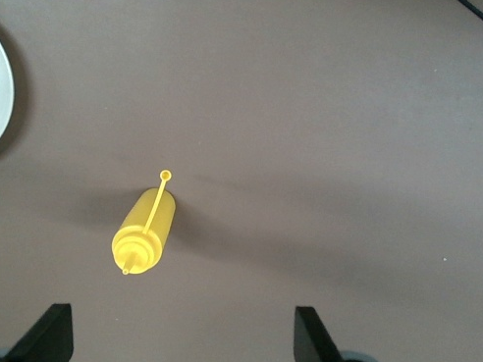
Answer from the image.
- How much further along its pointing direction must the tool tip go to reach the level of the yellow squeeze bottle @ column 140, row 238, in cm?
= 17.7
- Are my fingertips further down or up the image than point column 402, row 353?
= up
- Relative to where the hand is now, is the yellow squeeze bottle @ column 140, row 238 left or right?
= left
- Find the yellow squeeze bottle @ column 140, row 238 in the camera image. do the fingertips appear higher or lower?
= lower
